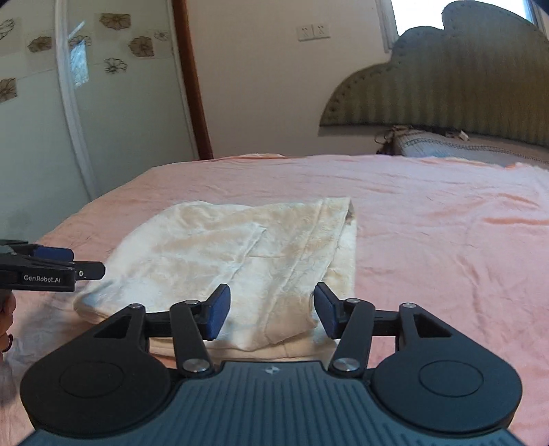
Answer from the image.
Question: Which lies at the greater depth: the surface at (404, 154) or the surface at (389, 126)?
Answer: The surface at (389, 126).

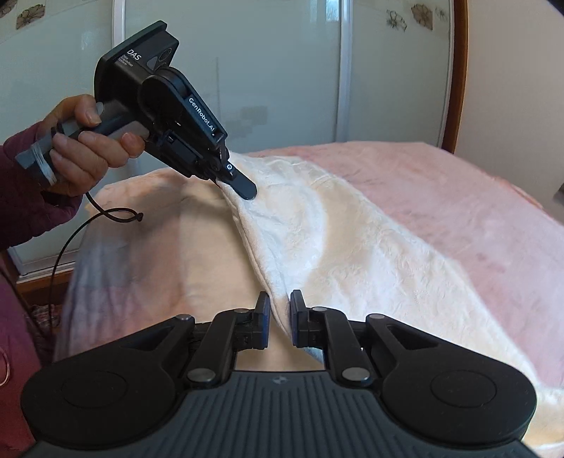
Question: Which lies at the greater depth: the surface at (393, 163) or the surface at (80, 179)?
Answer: The surface at (393, 163).

